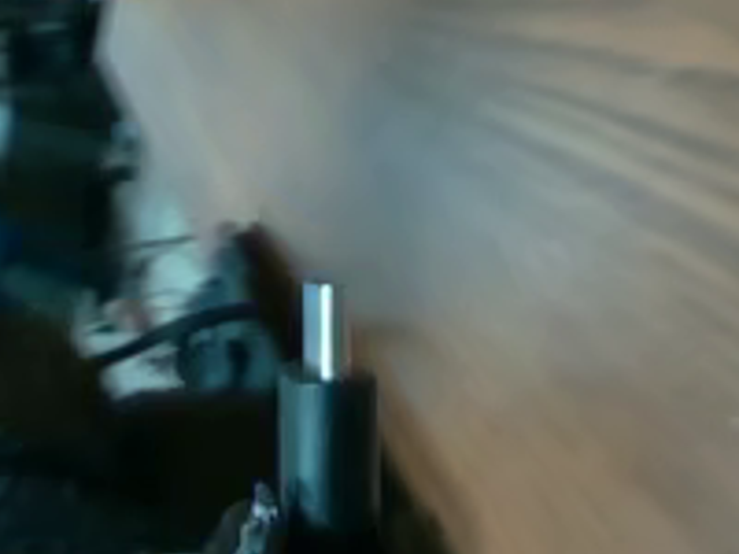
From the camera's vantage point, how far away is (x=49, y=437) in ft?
1.324

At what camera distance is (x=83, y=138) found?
3.520 m

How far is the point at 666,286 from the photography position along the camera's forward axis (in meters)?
0.317

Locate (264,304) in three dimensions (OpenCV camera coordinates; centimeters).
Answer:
(-4.7, 1.1, 54.5)

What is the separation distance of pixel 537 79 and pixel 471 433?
0.387 feet

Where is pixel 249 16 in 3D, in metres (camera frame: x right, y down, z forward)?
(-0.062, -0.135, 0.608)

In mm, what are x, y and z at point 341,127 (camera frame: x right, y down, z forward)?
(-11, -63, 500)

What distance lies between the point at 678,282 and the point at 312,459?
0.237 meters

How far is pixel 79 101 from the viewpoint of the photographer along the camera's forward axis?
351.8cm

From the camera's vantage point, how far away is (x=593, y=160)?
347 millimetres

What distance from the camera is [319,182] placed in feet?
1.696

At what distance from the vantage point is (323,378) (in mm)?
98

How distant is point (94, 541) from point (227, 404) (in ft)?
0.244

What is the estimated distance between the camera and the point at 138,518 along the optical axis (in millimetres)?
421

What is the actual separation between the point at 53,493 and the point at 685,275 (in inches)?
8.56

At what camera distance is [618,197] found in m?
0.336
